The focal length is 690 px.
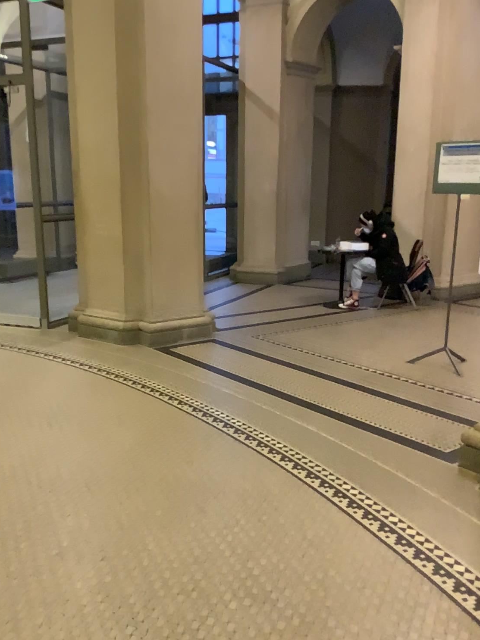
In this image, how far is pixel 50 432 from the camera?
4132mm

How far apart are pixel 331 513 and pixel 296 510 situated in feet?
0.54

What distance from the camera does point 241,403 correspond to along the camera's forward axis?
473 cm

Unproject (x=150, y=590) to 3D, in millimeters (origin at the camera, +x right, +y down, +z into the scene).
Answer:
(-336, 1021, 2541)

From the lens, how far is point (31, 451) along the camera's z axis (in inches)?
151

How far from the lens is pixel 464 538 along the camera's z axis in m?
2.97

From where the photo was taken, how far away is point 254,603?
2.48 meters

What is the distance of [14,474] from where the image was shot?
3.52m

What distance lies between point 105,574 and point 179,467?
1.08m

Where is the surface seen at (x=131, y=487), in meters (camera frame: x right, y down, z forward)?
(-0.55, 0.85, 3.42)

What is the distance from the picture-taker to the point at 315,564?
2.74 meters

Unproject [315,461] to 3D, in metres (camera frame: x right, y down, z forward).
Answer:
(0.42, 0.79, 3.78)

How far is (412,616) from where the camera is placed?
2419mm

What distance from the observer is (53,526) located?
300 centimetres
